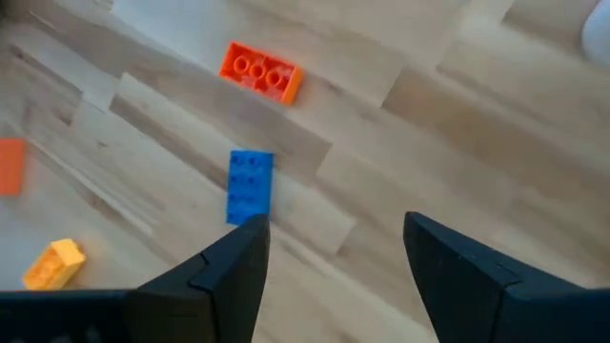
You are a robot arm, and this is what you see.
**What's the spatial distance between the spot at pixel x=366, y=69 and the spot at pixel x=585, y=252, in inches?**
8.1 in

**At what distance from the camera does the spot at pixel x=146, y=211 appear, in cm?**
31.5 cm

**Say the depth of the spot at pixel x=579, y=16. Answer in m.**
0.210 m

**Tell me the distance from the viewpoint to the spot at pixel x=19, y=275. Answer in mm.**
371 mm

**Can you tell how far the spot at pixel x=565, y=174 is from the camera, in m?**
0.216 m

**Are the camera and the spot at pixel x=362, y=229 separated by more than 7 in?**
Yep

